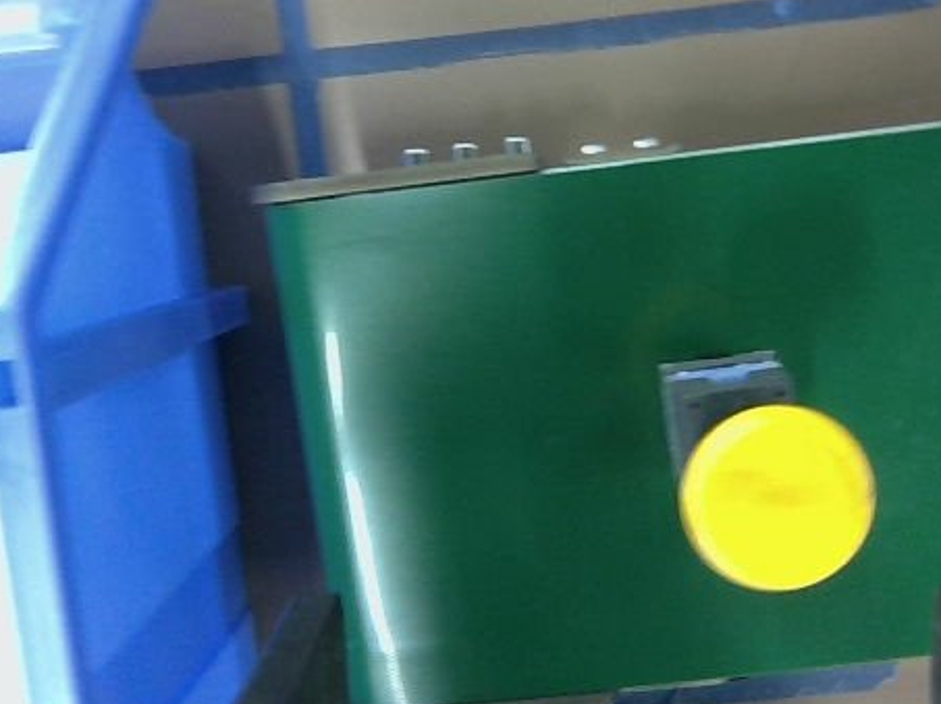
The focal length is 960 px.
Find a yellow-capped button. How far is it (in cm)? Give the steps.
Location: (780, 478)
Opposite edges: (680, 498), (875, 498)
Size in pixels = 875 − 680 = 195 px
Actual size ≈ 4.3 cm
Depth = focal length × actual size / size in pixels = 960 × 4.3 / 195 = 21.2 cm
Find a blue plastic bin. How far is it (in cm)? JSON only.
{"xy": [90, 360], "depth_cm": 22.8}
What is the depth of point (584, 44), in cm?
32.8
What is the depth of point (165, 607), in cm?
26.7
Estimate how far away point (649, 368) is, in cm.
26.4
